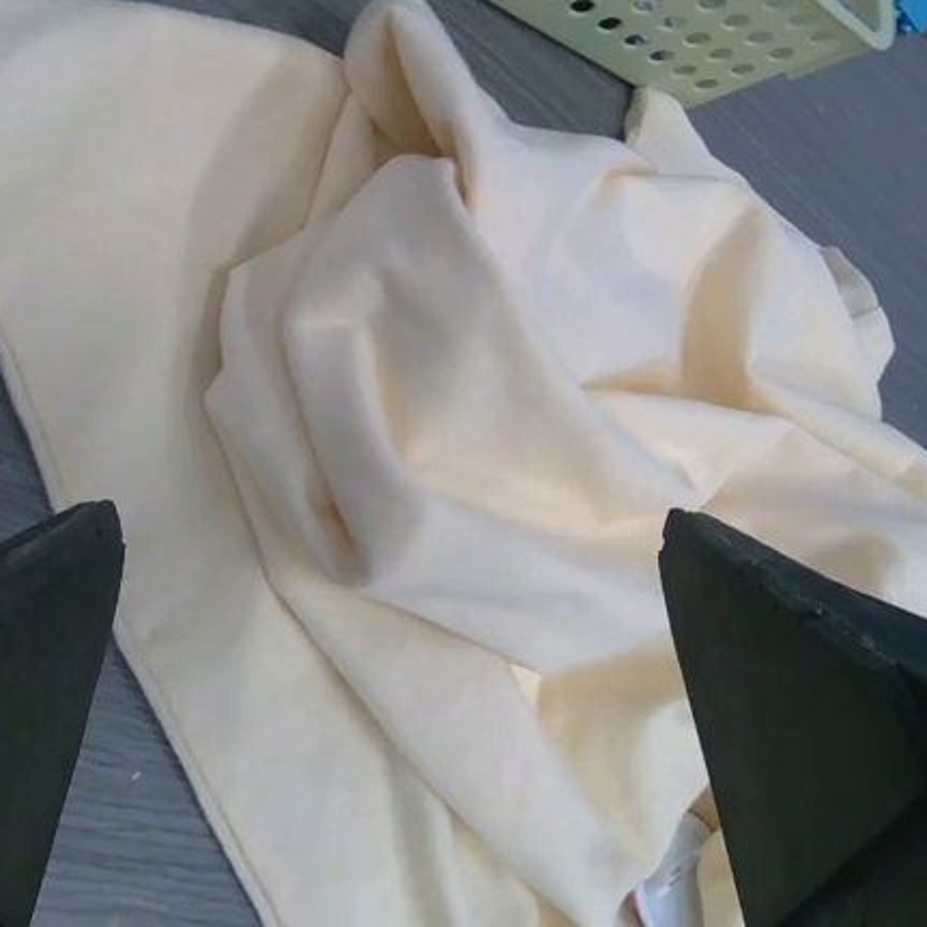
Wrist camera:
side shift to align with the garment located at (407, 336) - 0.4 cm right
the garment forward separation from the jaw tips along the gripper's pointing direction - 6.0 cm
